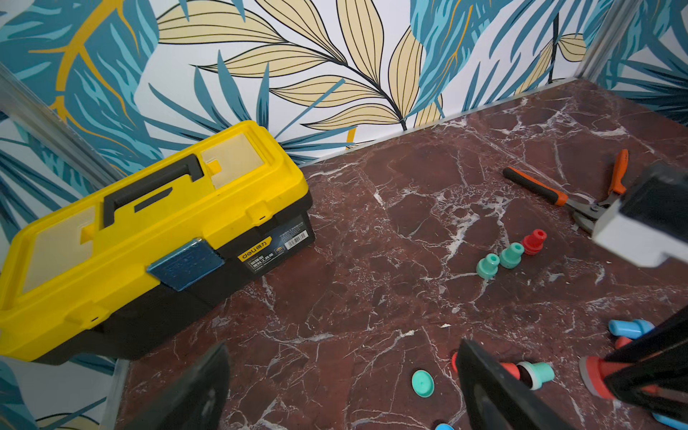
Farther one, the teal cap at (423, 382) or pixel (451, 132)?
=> pixel (451, 132)
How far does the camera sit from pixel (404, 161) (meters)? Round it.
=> 0.55 m
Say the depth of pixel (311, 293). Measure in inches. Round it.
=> 16 in
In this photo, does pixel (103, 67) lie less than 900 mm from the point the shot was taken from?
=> yes
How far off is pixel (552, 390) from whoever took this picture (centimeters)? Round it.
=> 29 cm
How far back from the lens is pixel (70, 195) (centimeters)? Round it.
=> 43 cm
